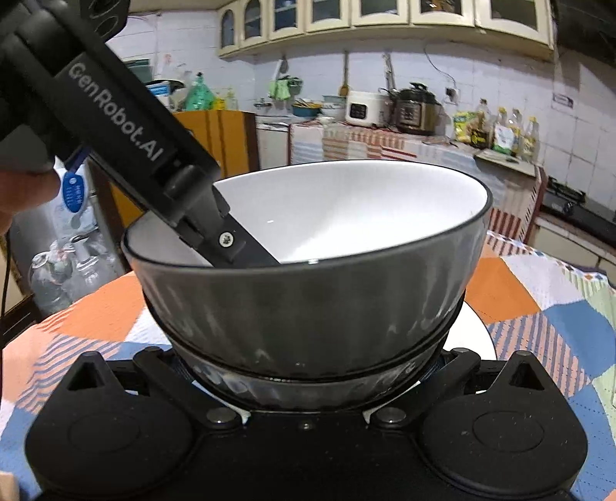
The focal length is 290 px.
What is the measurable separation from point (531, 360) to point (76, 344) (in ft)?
1.27

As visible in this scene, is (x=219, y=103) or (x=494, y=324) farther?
(x=219, y=103)

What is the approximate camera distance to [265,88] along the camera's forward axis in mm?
2057

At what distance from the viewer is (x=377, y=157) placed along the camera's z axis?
128.3cm

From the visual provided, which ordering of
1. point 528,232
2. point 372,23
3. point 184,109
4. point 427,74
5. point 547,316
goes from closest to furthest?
point 547,316
point 528,232
point 372,23
point 427,74
point 184,109

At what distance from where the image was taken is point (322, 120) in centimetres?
152.8

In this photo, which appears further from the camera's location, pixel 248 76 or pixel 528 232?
pixel 248 76

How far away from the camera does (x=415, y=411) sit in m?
0.06

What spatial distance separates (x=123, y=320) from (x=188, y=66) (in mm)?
2375

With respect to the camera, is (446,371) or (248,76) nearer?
(446,371)

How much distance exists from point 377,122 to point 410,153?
378 millimetres

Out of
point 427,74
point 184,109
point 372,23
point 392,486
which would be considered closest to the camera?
point 392,486

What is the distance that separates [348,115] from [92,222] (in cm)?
155.0

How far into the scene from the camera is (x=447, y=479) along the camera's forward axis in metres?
0.04

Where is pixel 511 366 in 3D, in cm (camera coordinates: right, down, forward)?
(6.3, 3.1, 6.8)

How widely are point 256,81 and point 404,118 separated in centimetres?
148.7

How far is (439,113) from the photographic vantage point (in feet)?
4.24

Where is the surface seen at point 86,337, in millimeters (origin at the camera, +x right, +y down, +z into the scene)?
(-257, 84, 255)

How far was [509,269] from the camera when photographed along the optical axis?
345mm

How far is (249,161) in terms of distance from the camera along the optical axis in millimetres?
652

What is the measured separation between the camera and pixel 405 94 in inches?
49.00

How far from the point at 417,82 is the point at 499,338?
1611 mm

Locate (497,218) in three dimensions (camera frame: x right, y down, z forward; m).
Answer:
(0.799, -0.198, 0.995)
